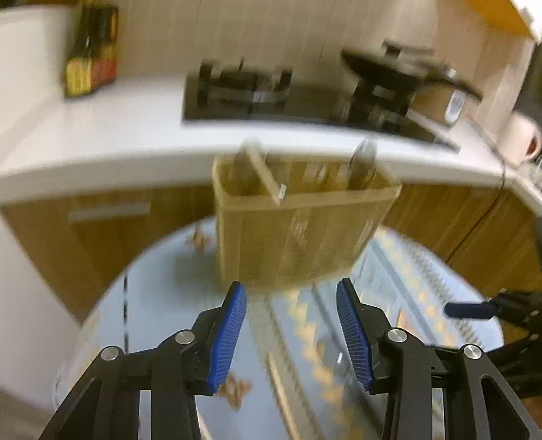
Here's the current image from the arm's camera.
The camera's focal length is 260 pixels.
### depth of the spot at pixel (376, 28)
73.1 cm.

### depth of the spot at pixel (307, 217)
22.3 cm.

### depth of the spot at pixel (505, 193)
67.5 cm.

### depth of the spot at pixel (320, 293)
30.9 cm.

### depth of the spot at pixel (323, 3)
64.0 cm.

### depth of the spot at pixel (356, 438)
17.9 cm.

